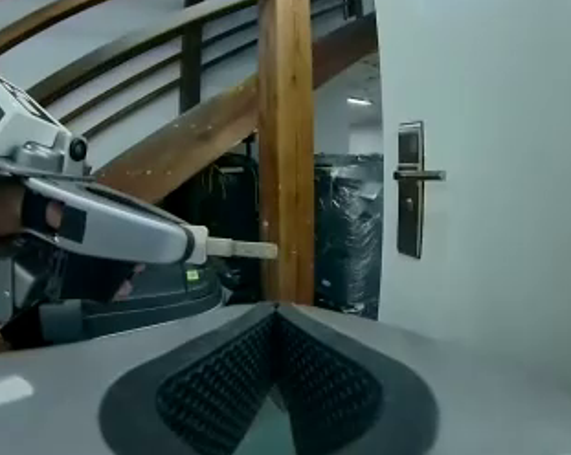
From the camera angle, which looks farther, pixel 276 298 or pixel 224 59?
pixel 224 59

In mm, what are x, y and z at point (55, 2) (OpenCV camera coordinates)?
(-667, -599, 488)

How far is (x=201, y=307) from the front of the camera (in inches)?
32.56

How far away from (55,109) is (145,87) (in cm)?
73.4

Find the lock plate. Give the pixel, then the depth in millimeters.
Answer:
(410, 189), 659 millimeters

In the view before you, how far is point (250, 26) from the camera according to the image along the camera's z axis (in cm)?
216.7

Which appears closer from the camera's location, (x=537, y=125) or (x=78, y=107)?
(x=537, y=125)

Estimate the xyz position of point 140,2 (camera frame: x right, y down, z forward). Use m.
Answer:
(-1.295, -1.893, 1.754)

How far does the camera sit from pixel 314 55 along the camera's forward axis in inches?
41.90

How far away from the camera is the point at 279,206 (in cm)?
94.4

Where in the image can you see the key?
(235, 248)

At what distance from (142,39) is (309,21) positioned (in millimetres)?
603

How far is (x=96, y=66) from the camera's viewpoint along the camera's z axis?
2.013ft

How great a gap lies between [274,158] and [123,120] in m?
1.69

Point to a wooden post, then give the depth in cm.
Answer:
(287, 90), 87.1 cm

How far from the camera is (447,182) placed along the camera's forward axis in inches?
22.56

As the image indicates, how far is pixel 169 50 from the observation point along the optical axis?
1.94m

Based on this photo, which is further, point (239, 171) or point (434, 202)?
point (239, 171)

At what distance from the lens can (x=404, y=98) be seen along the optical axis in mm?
624

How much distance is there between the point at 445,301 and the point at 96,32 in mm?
2821
